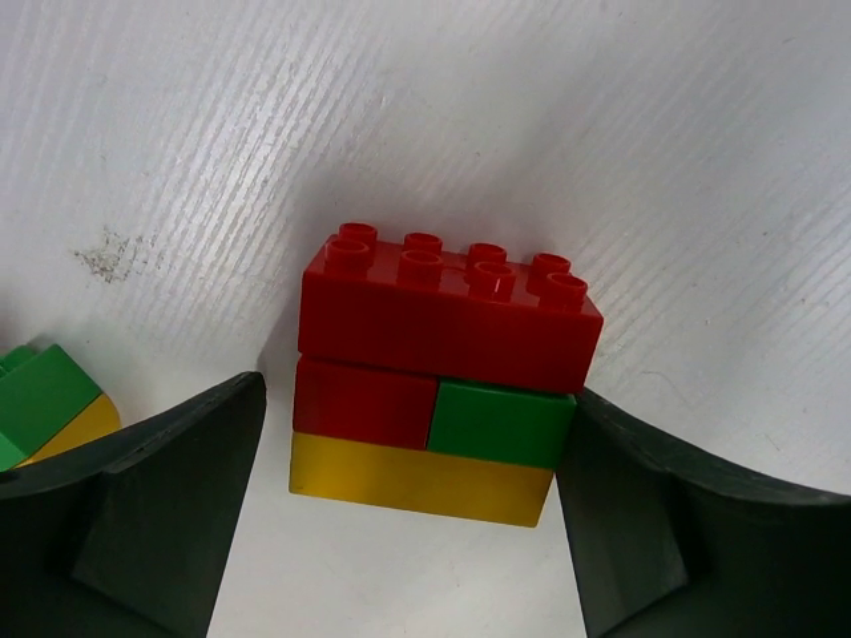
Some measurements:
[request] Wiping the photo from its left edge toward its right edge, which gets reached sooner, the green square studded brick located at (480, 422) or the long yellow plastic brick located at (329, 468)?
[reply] The long yellow plastic brick
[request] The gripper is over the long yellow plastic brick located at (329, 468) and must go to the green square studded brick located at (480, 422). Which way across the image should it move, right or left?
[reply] Right
